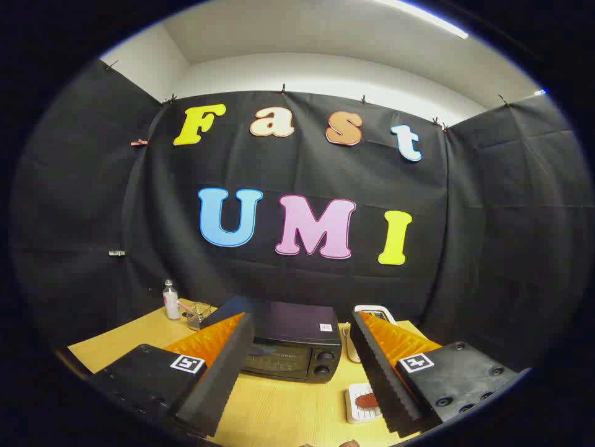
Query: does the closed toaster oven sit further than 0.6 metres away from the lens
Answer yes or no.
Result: No
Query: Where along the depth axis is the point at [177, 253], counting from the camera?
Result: Around 0.875 metres.
